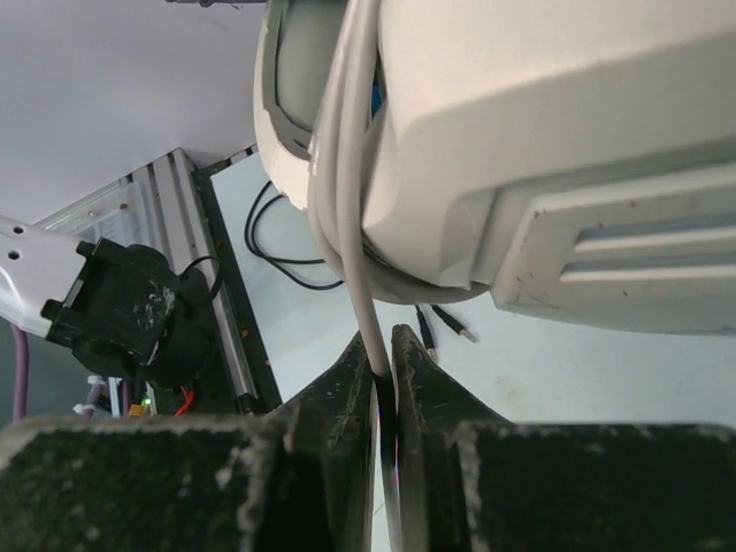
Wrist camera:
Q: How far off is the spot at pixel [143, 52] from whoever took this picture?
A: around 54.9 centimetres
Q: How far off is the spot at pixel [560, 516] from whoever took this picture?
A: around 3.0 centimetres
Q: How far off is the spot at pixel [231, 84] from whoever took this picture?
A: around 60.9 centimetres
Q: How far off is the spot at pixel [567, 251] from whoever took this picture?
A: around 6.3 centimetres
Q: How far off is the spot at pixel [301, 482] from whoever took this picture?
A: around 3.9 centimetres
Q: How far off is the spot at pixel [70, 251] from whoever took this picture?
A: around 33.8 centimetres
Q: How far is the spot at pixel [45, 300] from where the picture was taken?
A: around 32.2 centimetres
